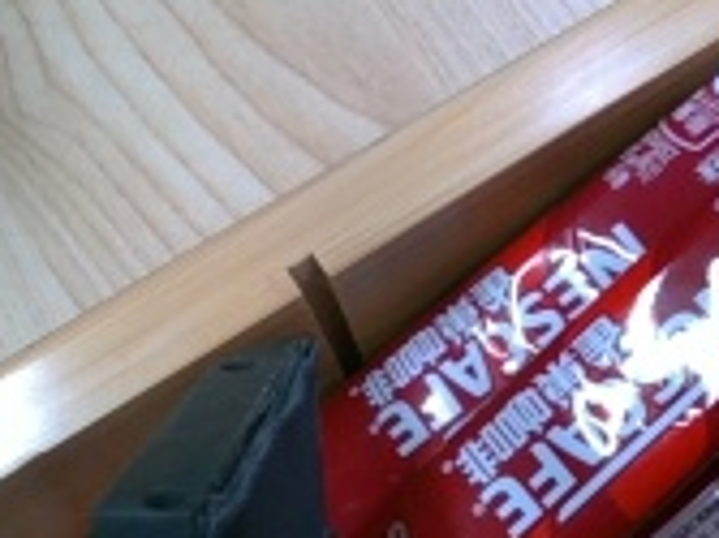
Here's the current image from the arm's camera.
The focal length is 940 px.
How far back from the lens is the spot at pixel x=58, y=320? 0.190 metres
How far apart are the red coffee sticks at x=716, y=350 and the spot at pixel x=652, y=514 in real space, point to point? 0.019 metres
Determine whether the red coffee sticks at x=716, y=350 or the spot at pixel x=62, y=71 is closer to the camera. the red coffee sticks at x=716, y=350
